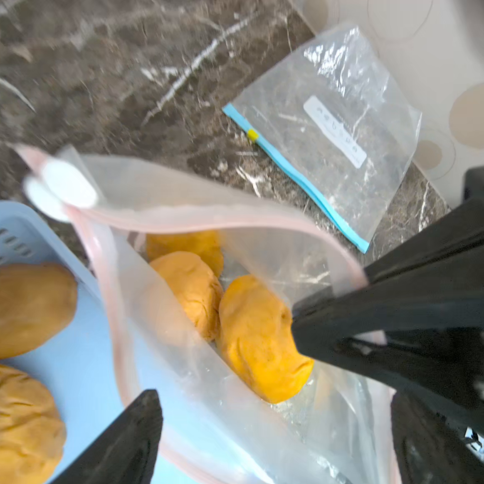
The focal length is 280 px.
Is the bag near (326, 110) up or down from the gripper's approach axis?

up

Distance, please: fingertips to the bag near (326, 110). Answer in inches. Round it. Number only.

17

